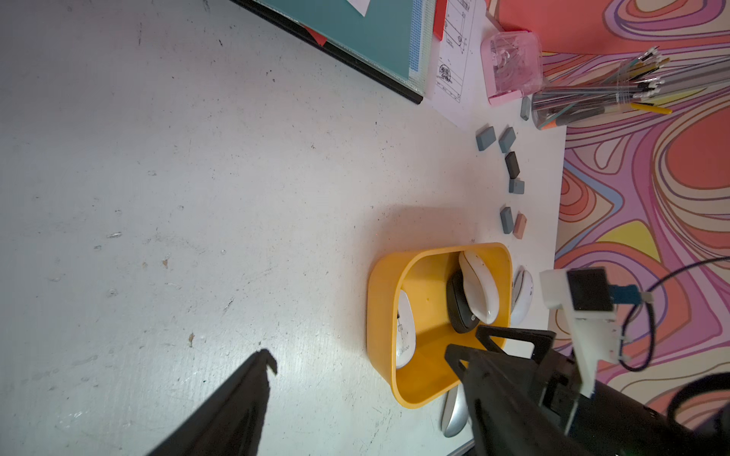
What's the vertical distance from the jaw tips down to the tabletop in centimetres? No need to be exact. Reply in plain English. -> I'd estimate 17 centimetres.
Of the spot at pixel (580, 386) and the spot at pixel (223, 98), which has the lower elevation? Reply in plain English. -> The spot at pixel (223, 98) is lower.
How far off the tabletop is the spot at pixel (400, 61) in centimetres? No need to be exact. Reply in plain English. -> It's 4 centimetres up.
